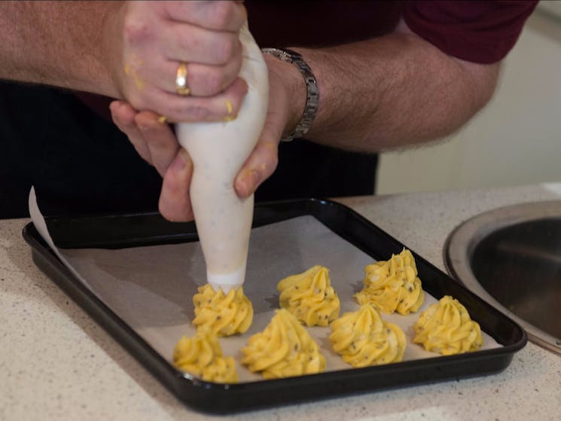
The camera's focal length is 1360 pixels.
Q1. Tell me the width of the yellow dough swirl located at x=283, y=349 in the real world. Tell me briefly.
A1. Probably around 51 millimetres.

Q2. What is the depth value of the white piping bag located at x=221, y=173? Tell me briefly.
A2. About 881 millimetres.

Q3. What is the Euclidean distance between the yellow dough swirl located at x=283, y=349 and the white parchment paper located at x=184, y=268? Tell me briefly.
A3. Approximately 166 millimetres.

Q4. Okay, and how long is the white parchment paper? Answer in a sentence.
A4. I'd guess 325 millimetres.

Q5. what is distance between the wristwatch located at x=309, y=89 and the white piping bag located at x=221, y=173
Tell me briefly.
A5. About 195 millimetres, straight-line.

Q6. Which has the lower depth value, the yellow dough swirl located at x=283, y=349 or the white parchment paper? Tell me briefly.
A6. Should be the yellow dough swirl.

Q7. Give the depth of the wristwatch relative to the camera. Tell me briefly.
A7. Around 1053 millimetres.

